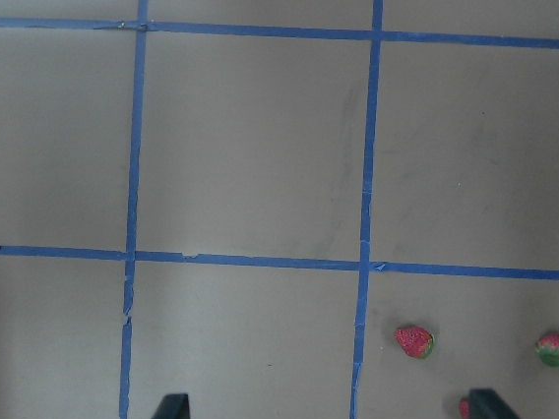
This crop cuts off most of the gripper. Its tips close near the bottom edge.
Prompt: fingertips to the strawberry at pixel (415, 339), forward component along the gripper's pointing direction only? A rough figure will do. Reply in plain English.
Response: The strawberry at pixel (415, 339) lies ahead of the gripper tips, along the gripper axis, by 29 cm.

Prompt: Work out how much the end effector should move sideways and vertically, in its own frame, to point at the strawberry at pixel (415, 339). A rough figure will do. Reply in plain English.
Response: To line the gripper up with the strawberry at pixel (415, 339) in its own frame, it should move 11 cm right and 7 cm down.

